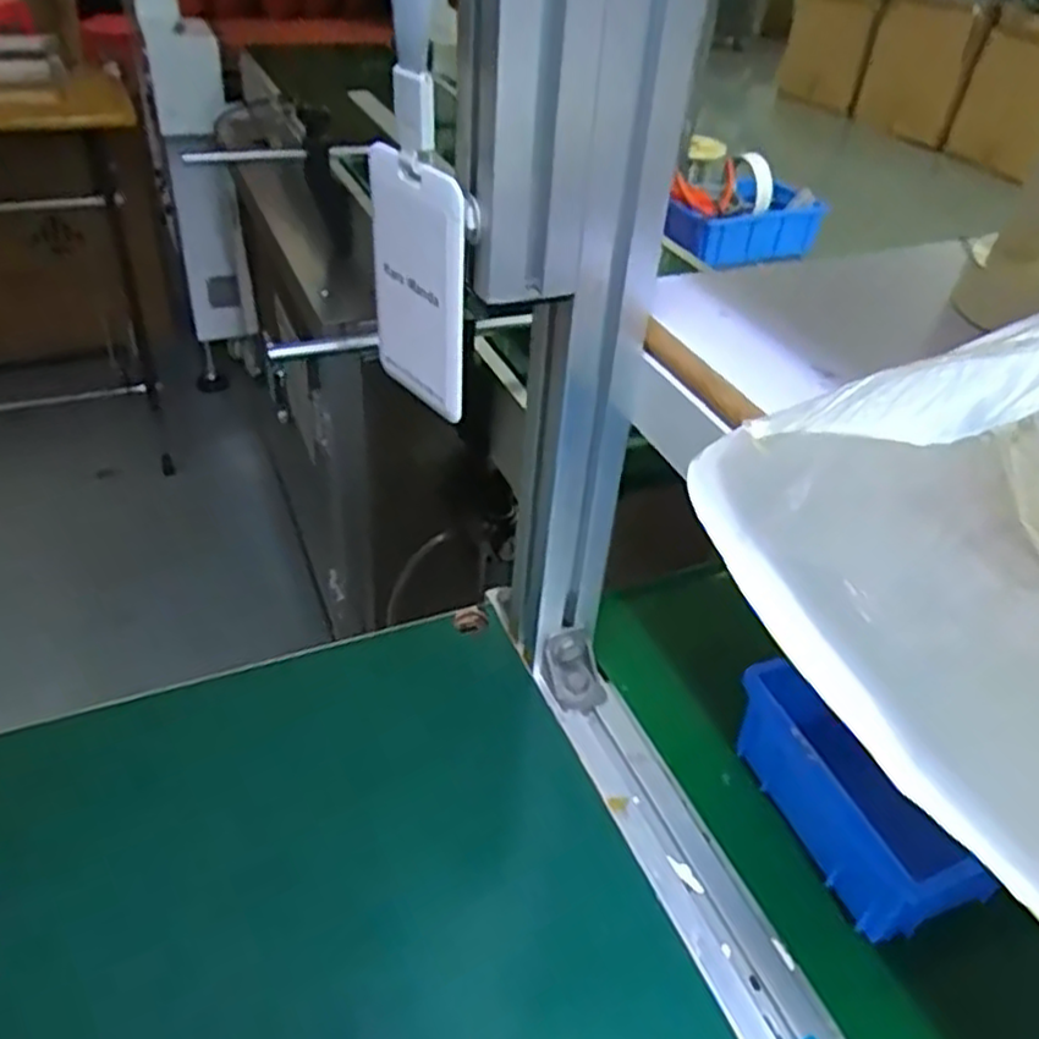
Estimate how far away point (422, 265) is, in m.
0.37
